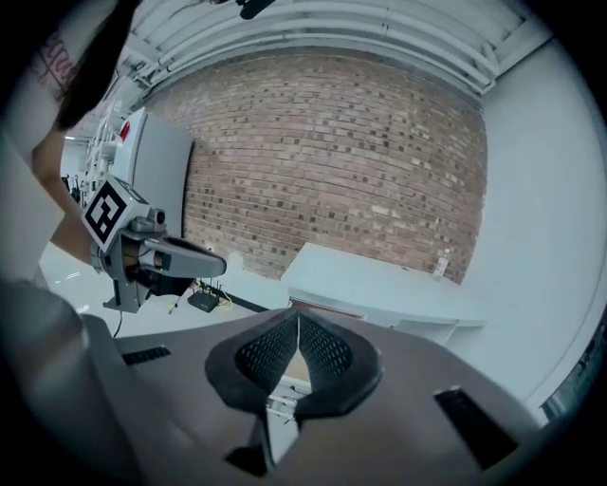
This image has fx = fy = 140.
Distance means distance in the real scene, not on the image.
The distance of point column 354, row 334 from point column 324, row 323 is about 0.8 inches.
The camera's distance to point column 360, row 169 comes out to 34.1 inches.
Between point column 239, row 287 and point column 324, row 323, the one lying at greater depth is point column 239, row 287.
